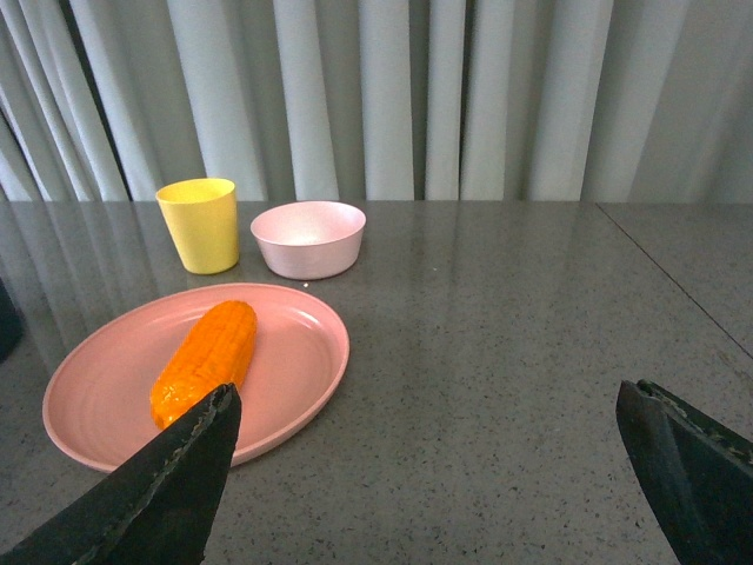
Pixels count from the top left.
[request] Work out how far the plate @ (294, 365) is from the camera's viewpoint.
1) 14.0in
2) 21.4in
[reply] 1)
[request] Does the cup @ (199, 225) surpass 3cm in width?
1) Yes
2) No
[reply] 1)
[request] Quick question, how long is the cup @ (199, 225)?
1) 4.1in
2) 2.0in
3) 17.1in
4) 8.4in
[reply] 1)
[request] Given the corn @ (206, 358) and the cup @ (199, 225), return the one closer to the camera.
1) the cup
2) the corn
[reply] 2)
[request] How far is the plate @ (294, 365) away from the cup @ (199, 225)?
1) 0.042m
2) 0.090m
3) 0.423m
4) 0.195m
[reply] 4)
